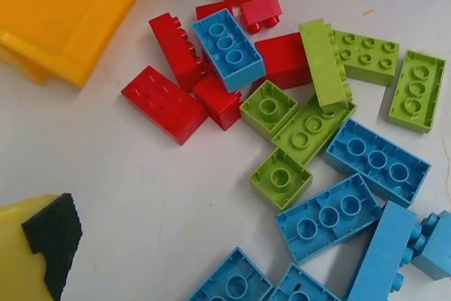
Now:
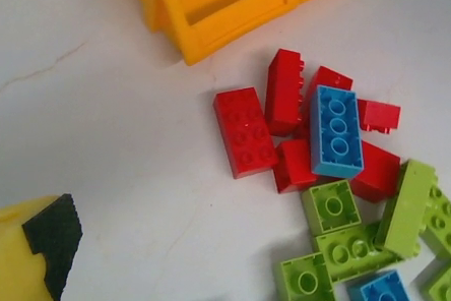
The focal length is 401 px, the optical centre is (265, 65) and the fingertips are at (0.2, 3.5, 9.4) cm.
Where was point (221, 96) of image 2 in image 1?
[126, 90]
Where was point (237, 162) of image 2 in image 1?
[170, 131]
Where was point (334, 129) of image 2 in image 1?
[224, 47]
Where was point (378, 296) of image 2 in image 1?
[345, 146]
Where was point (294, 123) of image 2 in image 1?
[196, 68]
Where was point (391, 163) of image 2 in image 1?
[294, 40]
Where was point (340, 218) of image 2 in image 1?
[280, 112]
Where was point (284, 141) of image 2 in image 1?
[196, 87]
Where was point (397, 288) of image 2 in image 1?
[358, 129]
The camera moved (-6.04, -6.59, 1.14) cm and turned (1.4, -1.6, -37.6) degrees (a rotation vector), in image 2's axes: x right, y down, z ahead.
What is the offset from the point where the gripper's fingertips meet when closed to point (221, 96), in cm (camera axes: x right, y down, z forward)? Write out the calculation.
Same point in image 1: (126, 90)
Lens distortion: small
Without the rotation = (126, 90) rotated by (-1.4, 1.6, 37.6) degrees = (148, 13)
Parallax in y = 13 − 96 = -83 px
Pixels from centre = 13 − 65 = -52 px
Depth = (focal length × move down − pixels from centre × move ahead) / parallax = (401 × (-6.59) − (-52) × 1.14) / (-83) = (-2642.59 − (-59.28)) / (-83) = -2583.31 / (-83) = 31.1 cm
Right of the camera = (x − centre x) × depth / focal length = (221 − 265) × 31.1 / 401 = -3.4 cm
Down from the camera = (y − centre y) × depth / focal length = (96 − 65) × 31.1 / 401 = 2.4 cm
Offset = (right, down, depth) − fingertips = (-3.4, 2.4, 31.1) − (0.2, 3.5, 9.4) = (-3.6, -1.1, 21.7) cm
Between the fingers? no
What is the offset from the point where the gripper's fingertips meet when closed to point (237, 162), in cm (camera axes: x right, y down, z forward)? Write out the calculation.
Same point in image 1: (170, 131)
Lens distortion: small
Without the rotation = (170, 131) rotated by (-1.4, 1.6, 37.6) degrees = (157, 72)
Parallax in y = 72 − 162 = -90 px
Pixels from centre = 72 − 65 = 7 px
Depth = (focal length × move down − pixels from centre × move ahead) / parallax = (401 × (-6.59) − 7 × 1.14) / (-90) = (-2642.59 − 7.98) / (-90) = -2650.57 / (-90) = 29.5 cm
Right of the camera = (x − centre x) × depth / focal length = (237 − 265) × 29.5 / 401 = -2.1 cm
Down from the camera = (y − centre y) × depth / focal length = (162 − 65) × 29.5 / 401 = 7.1 cm
Offset = (right, down, depth) − fingertips = (-2.1, 7.1, 29.5) − (0.2, 3.5, 9.4) = (-2.3, 3.6, 20.1) cm
Between the fingers? no
